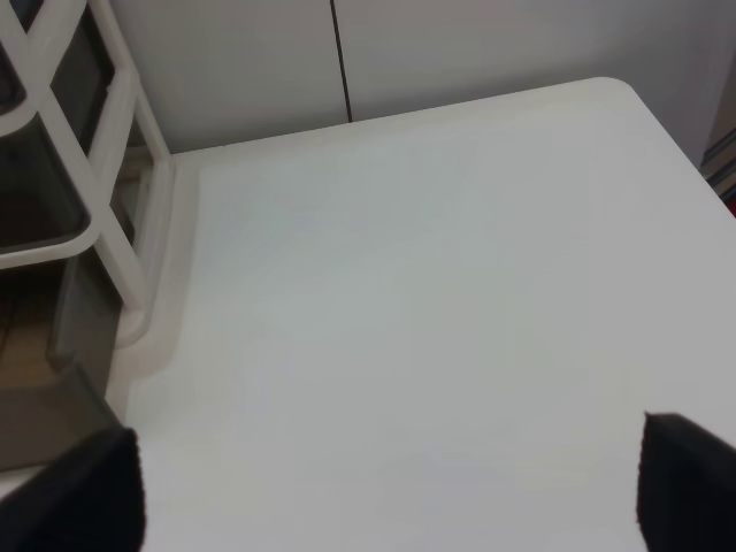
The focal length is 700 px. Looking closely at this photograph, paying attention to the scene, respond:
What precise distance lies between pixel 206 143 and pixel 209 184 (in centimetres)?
9.4

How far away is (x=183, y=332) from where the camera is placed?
1.641 ft

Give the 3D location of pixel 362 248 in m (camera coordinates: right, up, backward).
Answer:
(-0.006, 0.022, -0.541)

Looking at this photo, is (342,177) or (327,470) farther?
(342,177)

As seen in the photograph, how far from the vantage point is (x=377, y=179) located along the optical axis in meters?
0.600

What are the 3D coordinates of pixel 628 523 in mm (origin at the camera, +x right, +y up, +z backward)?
(135, -129, -370)

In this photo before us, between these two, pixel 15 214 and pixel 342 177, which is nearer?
pixel 15 214

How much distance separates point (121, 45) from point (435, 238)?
296 millimetres

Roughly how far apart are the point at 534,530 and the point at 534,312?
154 mm

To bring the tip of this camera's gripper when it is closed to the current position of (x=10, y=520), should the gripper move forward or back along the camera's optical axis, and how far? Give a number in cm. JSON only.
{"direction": "back", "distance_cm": 3.3}

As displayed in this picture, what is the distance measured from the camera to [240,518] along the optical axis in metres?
0.397

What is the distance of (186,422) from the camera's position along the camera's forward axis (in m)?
0.446

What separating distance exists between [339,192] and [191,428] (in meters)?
0.241

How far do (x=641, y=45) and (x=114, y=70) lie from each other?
0.483m

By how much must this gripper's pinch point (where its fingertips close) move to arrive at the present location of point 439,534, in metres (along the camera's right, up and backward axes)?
(0.035, -0.108, -0.257)

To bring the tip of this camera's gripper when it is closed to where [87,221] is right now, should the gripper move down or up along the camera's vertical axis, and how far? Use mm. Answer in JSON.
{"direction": "up", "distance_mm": 64}

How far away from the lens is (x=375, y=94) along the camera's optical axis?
684 millimetres

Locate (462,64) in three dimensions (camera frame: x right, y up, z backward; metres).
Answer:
(0.088, 0.203, -0.673)

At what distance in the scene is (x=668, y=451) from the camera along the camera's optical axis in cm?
10.8

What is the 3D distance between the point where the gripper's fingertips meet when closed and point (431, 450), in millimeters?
304

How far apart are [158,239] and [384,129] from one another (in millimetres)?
231

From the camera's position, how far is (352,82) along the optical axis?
67.2 centimetres

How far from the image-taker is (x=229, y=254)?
21.80 inches

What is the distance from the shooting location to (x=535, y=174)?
581mm

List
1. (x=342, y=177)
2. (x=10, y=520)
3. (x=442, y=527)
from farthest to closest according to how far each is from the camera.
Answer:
(x=342, y=177)
(x=442, y=527)
(x=10, y=520)

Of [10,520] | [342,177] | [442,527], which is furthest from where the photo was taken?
[342,177]

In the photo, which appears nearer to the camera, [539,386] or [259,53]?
[539,386]
